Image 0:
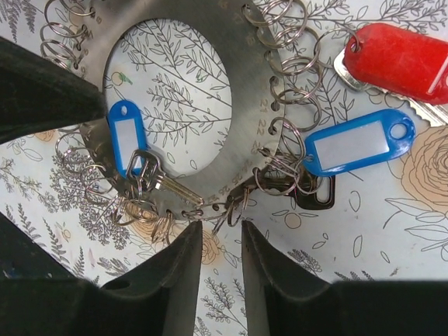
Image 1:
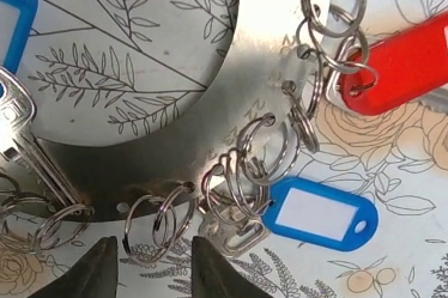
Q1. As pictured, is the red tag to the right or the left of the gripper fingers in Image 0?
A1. right

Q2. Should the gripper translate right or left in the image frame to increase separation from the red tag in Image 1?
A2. left

